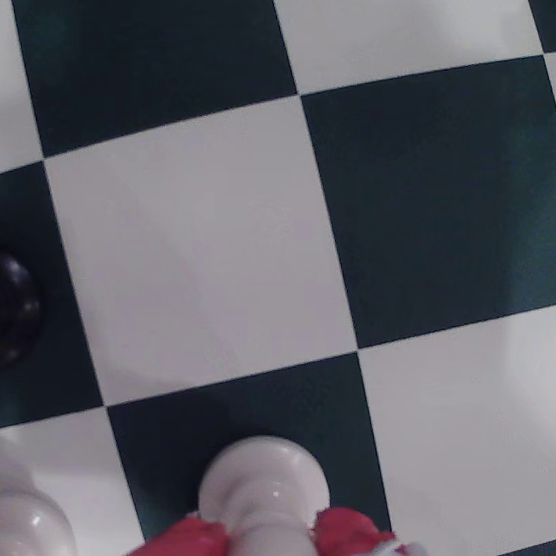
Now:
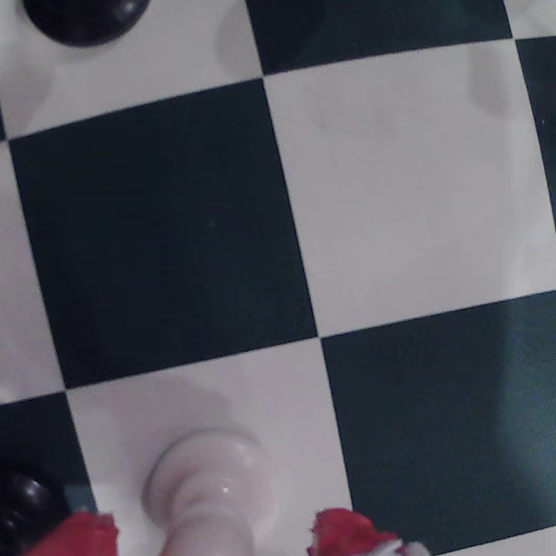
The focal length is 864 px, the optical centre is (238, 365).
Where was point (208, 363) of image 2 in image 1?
[188, 122]
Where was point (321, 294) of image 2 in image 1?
[300, 52]
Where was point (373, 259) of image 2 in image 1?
[350, 19]
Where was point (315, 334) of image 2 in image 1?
[295, 90]
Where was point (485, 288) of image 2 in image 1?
[464, 48]
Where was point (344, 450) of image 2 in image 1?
[331, 210]
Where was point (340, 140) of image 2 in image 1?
out of view
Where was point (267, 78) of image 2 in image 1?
out of view
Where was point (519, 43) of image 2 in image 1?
out of view
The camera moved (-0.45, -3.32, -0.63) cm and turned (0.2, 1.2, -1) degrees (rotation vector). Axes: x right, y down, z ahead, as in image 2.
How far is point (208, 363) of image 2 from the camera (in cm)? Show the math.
Match in image 1: (188, 122)
Lens distortion: too large to triangulate
Depth by eye ≈ 12.1 cm
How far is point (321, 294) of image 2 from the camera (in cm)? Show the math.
Match in image 1: (300, 52)
Lens distortion: too large to triangulate
Depth by eye ≈ 11.9 cm
